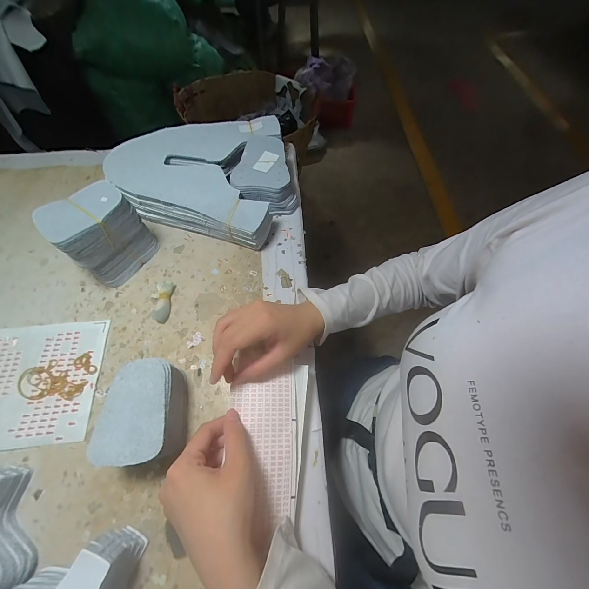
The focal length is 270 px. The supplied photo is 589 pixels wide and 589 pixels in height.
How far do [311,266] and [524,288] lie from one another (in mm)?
1397

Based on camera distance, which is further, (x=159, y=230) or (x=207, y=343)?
(x=159, y=230)

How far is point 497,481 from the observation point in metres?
0.161

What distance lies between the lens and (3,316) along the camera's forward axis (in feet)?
1.233

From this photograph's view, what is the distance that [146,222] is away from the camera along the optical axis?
450 mm

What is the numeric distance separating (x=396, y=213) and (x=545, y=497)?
1.669 metres

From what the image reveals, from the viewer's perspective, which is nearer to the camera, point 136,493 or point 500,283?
point 500,283

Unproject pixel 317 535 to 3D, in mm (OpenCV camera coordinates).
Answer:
(23, 235, 268)

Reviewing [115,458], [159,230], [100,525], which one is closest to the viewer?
[115,458]

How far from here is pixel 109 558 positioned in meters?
0.221

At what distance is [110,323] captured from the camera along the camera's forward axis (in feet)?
1.217

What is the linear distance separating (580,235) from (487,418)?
13.1 cm

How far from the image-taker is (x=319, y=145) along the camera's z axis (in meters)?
1.832

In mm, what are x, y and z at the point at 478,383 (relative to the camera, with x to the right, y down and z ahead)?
(126, 61, 187)

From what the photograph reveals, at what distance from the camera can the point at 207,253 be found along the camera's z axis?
1.382ft

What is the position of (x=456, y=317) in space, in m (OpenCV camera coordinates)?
(0.135, 0.019, 0.228)

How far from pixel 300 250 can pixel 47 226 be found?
0.309 metres

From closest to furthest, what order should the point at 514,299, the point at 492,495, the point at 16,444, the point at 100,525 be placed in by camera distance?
the point at 492,495, the point at 514,299, the point at 100,525, the point at 16,444

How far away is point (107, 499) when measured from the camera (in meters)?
0.282

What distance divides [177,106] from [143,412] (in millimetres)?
1506

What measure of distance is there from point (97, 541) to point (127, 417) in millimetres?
98

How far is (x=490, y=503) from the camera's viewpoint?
161 millimetres

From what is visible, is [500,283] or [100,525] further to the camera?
[100,525]
